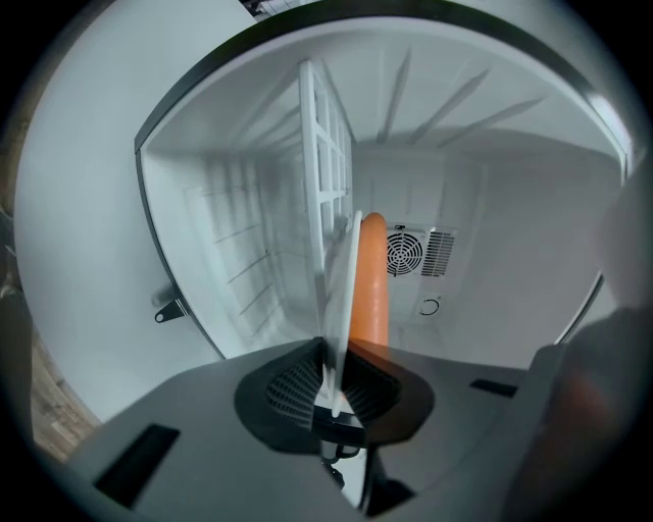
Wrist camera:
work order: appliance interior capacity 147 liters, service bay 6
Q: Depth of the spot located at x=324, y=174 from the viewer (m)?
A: 0.085
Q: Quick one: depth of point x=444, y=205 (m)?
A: 0.207
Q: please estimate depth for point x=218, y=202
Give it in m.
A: 0.175
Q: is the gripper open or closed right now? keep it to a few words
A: closed on something
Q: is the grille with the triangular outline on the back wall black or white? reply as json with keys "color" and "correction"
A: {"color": "black", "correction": "the grille is round, not triangular"}
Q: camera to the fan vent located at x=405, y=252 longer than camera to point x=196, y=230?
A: Yes.
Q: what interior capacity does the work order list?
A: the work order lists an interior capacity of 147 liters.
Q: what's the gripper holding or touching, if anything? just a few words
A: a thin white panel
